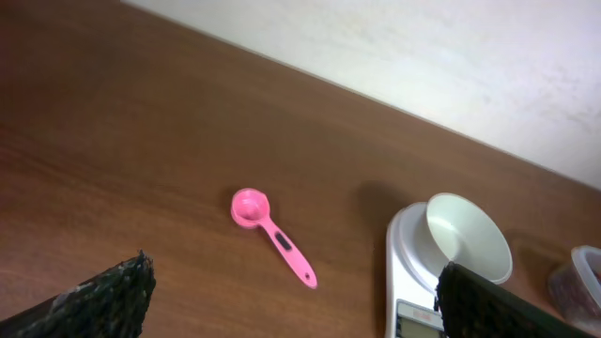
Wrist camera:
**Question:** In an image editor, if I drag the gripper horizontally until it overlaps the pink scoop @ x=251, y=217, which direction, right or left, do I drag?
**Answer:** left

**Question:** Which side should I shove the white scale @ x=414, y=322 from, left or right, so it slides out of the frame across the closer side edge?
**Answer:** left

